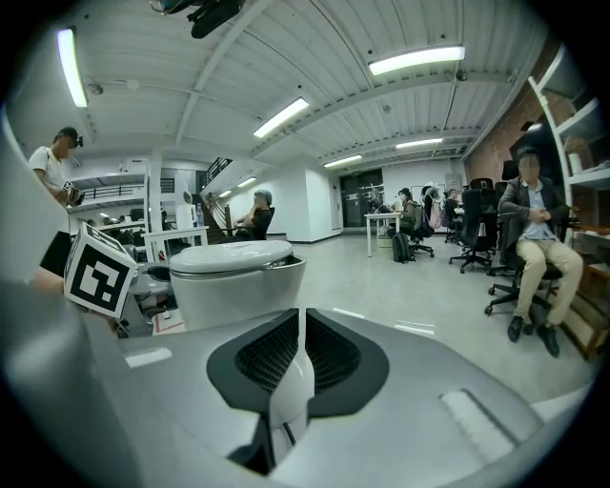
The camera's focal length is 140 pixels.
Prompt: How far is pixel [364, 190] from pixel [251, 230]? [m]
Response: My estimate is 4.725 metres.

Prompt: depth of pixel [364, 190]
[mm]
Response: The camera is 4949 millimetres from pixel [364, 190].

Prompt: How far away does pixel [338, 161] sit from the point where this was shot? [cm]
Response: Approximately 376.1 centimetres.

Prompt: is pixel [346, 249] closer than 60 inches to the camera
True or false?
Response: False

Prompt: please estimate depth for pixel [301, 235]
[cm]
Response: That's 447.9 centimetres.

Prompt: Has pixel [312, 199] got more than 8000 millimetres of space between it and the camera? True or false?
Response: False

